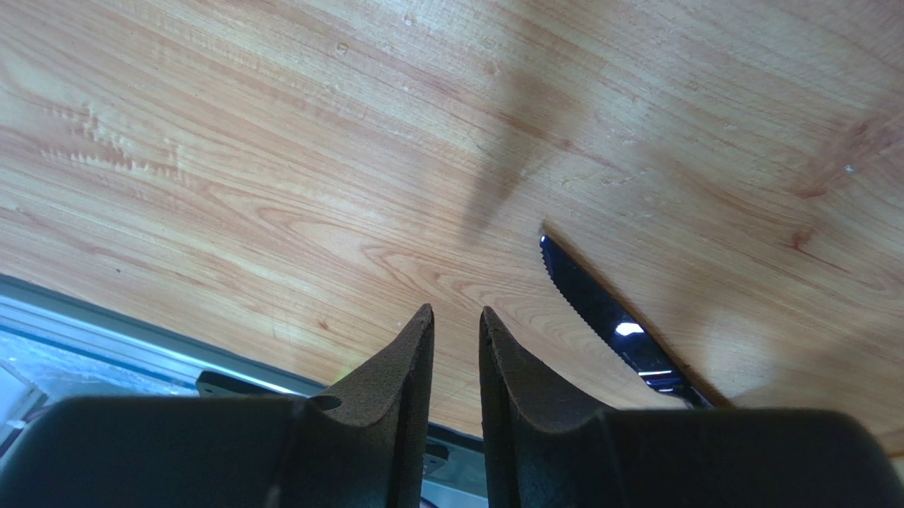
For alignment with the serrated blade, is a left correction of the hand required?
no
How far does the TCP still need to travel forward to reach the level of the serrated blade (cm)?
2.0
